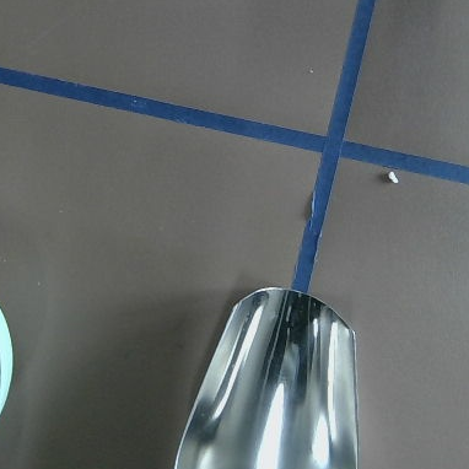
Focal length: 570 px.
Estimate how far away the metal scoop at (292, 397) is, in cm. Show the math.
True span ≈ 9.2 cm
Edge pixels: (197, 397), (355, 397)
Apparent span = 355 − 197 = 158 px
Distance from the camera = focal length × true span ÷ apparent span = 570 × 9.2 ÷ 158 = 33.2 cm
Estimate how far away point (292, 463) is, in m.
0.313
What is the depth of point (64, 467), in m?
0.348
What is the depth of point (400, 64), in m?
0.339
